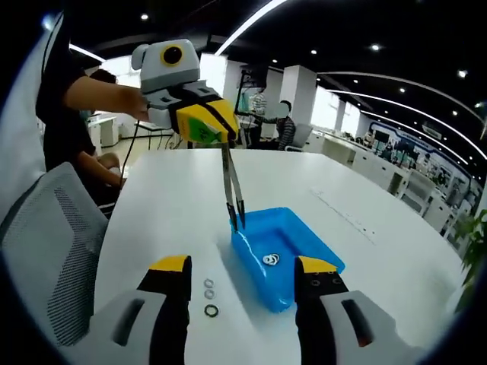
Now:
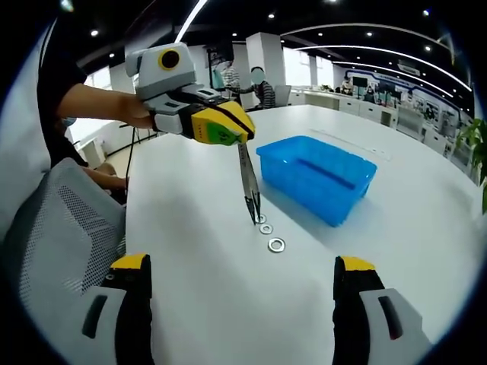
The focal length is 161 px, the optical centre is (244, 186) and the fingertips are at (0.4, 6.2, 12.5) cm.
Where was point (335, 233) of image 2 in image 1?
[270, 318]
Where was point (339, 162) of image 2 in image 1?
[311, 246]
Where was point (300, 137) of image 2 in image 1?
[283, 209]
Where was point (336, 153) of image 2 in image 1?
[311, 237]
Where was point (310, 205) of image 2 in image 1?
[258, 287]
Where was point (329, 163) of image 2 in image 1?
[301, 244]
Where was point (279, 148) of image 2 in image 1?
[259, 218]
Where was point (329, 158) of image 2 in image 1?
[304, 239]
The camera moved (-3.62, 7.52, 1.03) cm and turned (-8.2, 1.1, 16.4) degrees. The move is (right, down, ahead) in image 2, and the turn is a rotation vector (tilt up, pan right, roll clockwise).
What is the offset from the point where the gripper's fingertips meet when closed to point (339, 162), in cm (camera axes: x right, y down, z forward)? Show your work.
In image 1: (311, 246)
Lens distortion: too large to triangulate
Estimated depth ≈ 24.2 cm
Right of the camera ≈ 16.6 cm
Down from the camera ≈ -4.2 cm
Offset = (right, down, depth) − fingertips = (16.6, -4.2, 24.2) − (0.4, 6.2, 12.5) = (16.2, -10.4, 11.7) cm
Between the fingers? no
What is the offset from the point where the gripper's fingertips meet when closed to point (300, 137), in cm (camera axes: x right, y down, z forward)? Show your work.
In image 1: (283, 209)
Lens distortion: too large to triangulate
Estimated depth ≈ 29.7 cm
Right of the camera ≈ 11.1 cm
Down from the camera ≈ -9.8 cm
Offset = (right, down, depth) − fingertips = (11.1, -9.8, 29.7) − (0.4, 6.2, 12.5) = (10.7, -16.0, 17.2) cm
Between the fingers? no
